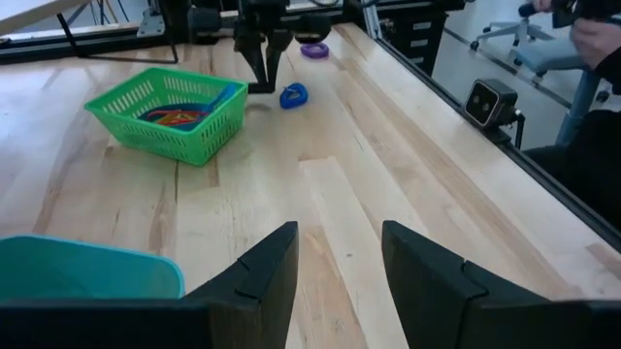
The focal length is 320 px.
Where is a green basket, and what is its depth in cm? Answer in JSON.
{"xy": [160, 86], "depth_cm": 42.2}
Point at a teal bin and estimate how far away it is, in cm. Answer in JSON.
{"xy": [52, 267], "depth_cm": 22.6}
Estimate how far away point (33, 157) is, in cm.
37.0
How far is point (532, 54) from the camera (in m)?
0.56
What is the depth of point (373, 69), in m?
0.52
